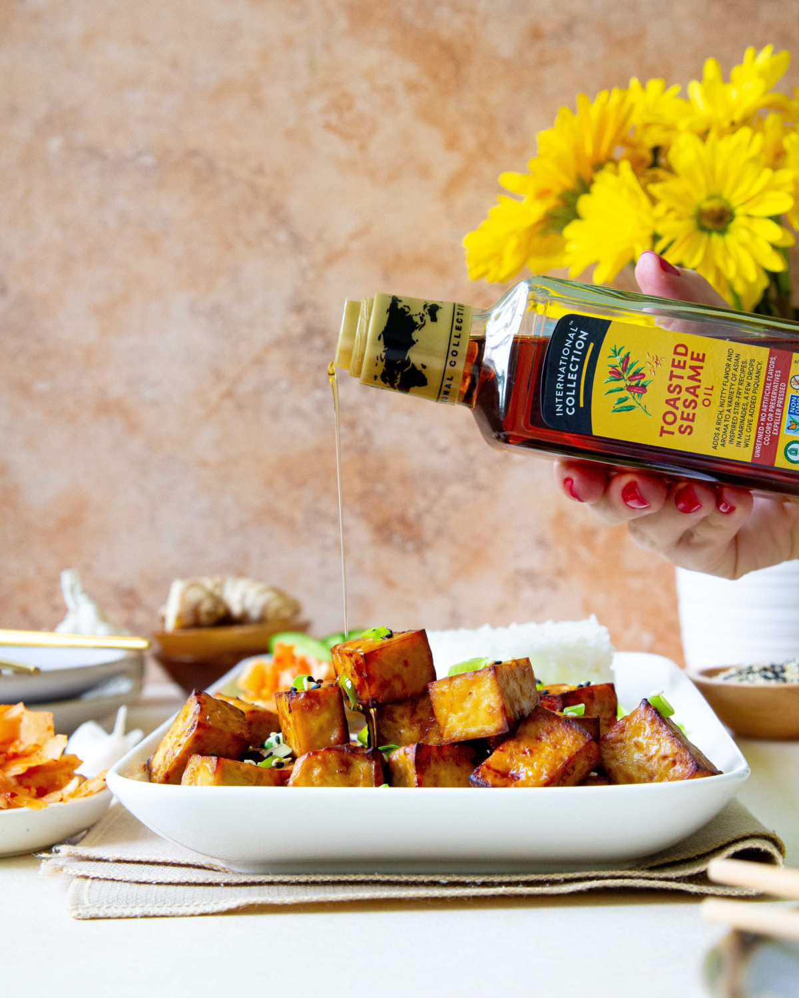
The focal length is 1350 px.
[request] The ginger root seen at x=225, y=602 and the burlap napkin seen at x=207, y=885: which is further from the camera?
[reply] The ginger root is further.
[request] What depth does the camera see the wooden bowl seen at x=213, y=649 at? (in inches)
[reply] Maybe 32.7 in.
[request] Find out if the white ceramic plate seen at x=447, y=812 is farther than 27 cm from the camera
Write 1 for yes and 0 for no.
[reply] 1
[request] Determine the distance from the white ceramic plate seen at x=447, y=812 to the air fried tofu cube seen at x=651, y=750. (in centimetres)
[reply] approx 8.4 cm
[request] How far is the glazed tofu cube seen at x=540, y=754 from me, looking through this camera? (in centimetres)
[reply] About 47.6 cm.
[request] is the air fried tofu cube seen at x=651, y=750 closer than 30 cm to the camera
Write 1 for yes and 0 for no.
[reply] 0
